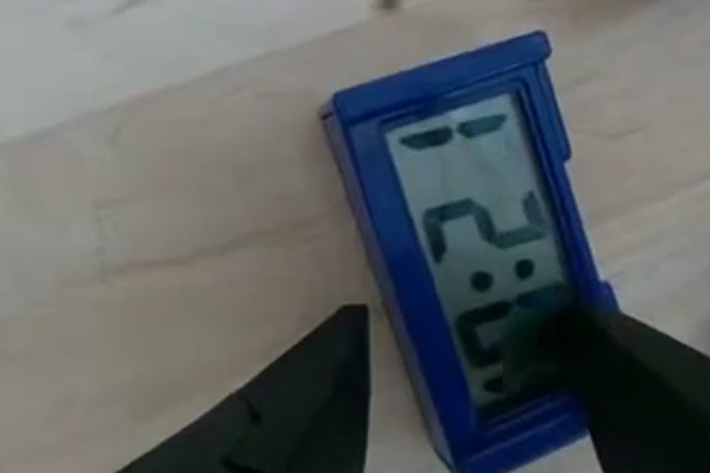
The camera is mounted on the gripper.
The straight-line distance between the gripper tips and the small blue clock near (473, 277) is 1.5 cm.
